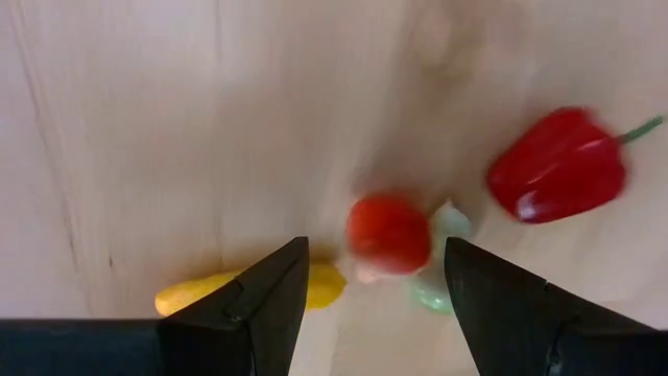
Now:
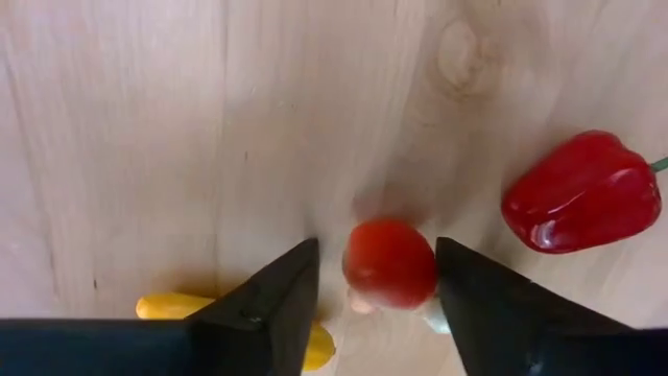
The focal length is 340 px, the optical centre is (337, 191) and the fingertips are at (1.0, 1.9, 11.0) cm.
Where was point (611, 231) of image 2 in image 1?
[584, 200]
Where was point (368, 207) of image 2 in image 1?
[363, 184]
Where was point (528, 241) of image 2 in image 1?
[512, 213]
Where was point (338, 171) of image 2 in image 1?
[331, 152]
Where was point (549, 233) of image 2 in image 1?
[529, 204]
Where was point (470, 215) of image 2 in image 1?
[458, 189]
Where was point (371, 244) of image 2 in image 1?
[369, 219]
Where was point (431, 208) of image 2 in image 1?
[421, 183]
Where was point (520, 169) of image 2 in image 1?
[501, 145]
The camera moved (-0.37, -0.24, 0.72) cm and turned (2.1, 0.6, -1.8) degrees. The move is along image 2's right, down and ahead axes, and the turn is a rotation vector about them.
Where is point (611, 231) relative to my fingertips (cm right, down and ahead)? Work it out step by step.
Same point in image 1: (584, 200)
Lens distortion: small
Without the rotation = (584, 200) rotated by (-2.1, -0.6, 1.8) degrees = (579, 220)
Shift in x = 579 - 611 = -32 px
Pixels from centre = 579 - 337 = 242 px
Depth = (focal length · move right - pixels from centre · move ahead) / shift = (340 · (-0.37) - 242 · 0.72) / (-32) = (-125.8 - 174.24) / (-32) = -300.04 / (-32) = 9.4 cm
Right of the camera = (x - centre x) · depth / focal length = (611 - 337) · 9.4 / 340 = 7.6 cm
Down from the camera = (y - centre y) · depth / focal length = (231 - 191) · 9.4 / 340 = 1.1 cm
From the fingertips = (right, down, depth) - fingertips = (7.6, 1.1, 9.4) - (1.0, 1.9, 11.0) = (6.6, -0.8, -1.6) cm
If I closed now, would that point be between the fingertips? no
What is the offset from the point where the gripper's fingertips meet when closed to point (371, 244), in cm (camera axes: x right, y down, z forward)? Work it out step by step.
Same point in image 1: (369, 219)
Lens distortion: small
Without the rotation = (369, 219) rotated by (-2.1, -0.6, 1.8) degrees = (364, 232)
Shift in y = 232 - 244 = -12 px
Pixels from centre = 232 - 191 = 41 px
Depth = (focal length · move down - pixels from centre · move ahead) / shift = (340 · (-0.24) - 41 · 0.72) / (-12) = (-81.6 - 29.52) / (-12) = -111.12 / (-12) = 9.3 cm
Right of the camera = (x - centre x) · depth / focal length = (371 - 337) · 9.3 / 340 = 0.9 cm
Down from the camera = (y - centre y) · depth / focal length = (244 - 191) · 9.3 / 340 = 1.4 cm
From the fingertips = (right, down, depth) - fingertips = (0.9, 1.4, 9.3) - (1.0, 1.9, 11.0) = (-0.1, -0.5, -1.7) cm
If I closed now, would that point be between the fingertips? maybe
